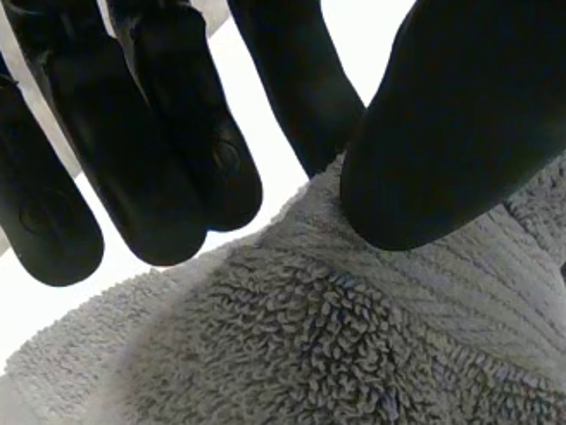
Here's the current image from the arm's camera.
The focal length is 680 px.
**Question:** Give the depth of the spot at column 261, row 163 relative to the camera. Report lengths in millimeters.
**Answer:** Close to 383mm.

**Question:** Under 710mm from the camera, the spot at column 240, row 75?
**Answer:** yep

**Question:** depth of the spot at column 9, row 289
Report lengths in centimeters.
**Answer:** Maybe 52.5cm.

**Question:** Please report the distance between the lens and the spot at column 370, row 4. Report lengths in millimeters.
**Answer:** Maybe 466mm.

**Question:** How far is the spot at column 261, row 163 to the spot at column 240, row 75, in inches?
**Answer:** Around 7.0in.

